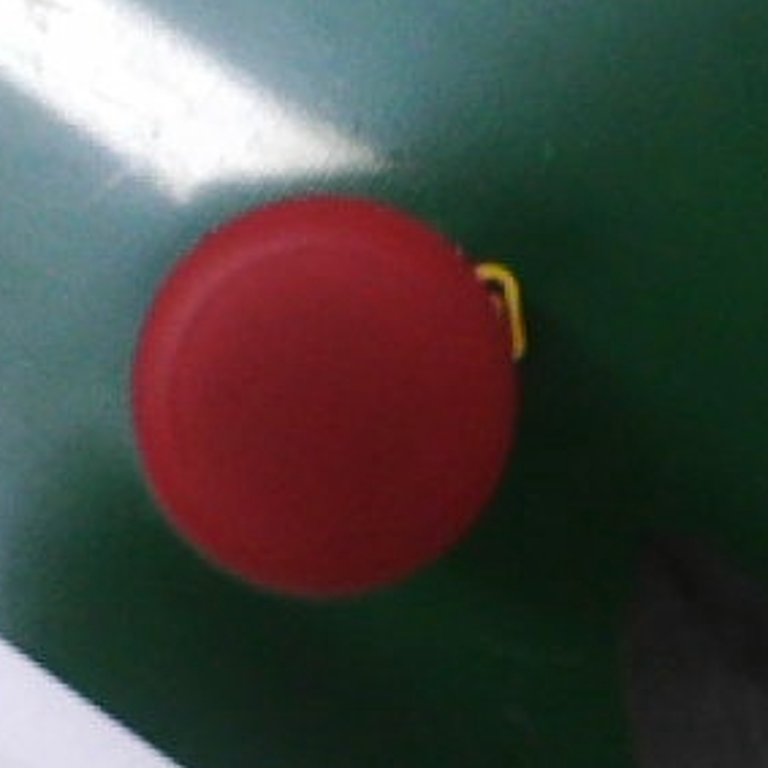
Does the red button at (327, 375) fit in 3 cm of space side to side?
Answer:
No.
